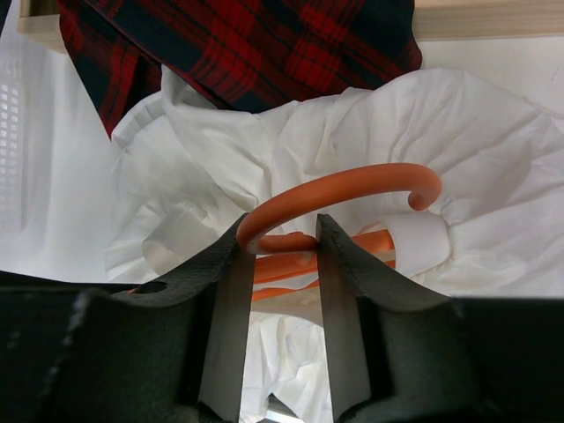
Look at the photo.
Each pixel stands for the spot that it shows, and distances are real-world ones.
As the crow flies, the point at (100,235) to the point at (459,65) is 15.3 inches.
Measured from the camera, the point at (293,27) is 9.6 inches away.
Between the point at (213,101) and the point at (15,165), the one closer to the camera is the point at (213,101).
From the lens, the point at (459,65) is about 10.8 inches away.
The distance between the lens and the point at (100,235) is 15.0 inches.
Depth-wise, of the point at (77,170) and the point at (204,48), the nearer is the point at (204,48).
